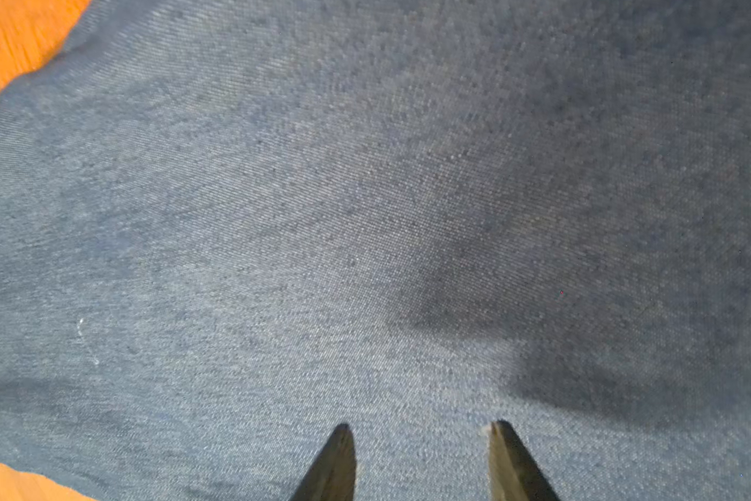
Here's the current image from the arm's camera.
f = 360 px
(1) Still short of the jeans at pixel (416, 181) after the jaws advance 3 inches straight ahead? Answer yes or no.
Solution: no
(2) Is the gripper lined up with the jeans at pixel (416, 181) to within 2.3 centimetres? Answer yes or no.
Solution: no
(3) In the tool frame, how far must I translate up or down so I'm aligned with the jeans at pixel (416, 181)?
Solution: up by 2.1 inches
